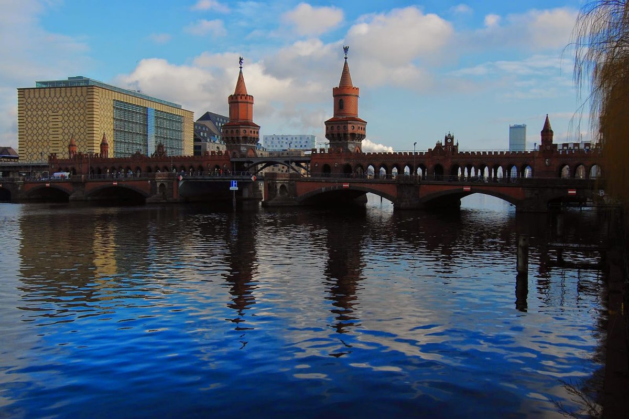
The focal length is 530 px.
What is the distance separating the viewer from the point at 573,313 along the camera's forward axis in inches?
817

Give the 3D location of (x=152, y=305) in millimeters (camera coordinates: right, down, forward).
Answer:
(-6597, 3890, 21672)

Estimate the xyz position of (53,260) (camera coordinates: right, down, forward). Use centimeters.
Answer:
(-1616, 316, 3297)

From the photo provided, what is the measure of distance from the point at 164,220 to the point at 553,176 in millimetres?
52692

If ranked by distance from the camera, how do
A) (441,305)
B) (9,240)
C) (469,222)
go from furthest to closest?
1. (469,222)
2. (9,240)
3. (441,305)

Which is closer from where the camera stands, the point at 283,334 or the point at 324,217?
the point at 283,334

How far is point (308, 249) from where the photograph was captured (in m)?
38.6

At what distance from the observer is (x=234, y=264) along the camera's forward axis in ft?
105

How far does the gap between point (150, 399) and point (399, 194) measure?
64.2 m

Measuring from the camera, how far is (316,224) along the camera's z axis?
58250mm

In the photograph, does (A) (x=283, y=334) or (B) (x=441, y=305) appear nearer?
(A) (x=283, y=334)

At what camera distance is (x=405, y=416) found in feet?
39.6

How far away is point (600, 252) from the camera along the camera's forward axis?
33344 millimetres

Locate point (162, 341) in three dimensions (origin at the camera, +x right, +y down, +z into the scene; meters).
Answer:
(-4.87, 4.21, 17.03)

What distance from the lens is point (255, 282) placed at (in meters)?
26.6

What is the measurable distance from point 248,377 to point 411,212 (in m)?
60.0

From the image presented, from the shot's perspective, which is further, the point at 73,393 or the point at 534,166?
the point at 534,166

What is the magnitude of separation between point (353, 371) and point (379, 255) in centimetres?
2183

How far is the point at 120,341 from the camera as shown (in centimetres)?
1706

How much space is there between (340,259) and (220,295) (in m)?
12.2

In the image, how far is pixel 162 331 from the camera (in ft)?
59.6

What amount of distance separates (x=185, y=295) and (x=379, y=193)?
184ft

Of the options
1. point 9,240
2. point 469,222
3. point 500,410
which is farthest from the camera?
point 469,222
